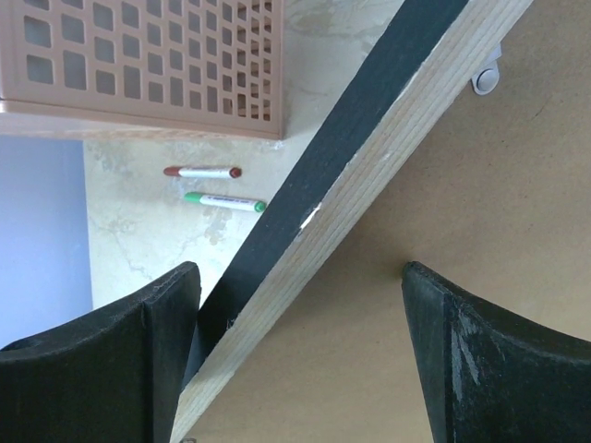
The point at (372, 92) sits 10.5 cm from the camera.
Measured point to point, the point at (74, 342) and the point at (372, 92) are 8.9 cm apart.
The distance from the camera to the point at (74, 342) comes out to 7.3 cm.
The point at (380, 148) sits 10.4 cm from the camera.
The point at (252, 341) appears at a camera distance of 13.2 cm.
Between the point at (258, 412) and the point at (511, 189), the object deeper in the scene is the point at (258, 412).
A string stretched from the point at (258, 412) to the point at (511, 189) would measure 13.4 cm.
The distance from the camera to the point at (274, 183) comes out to 46.2 cm.
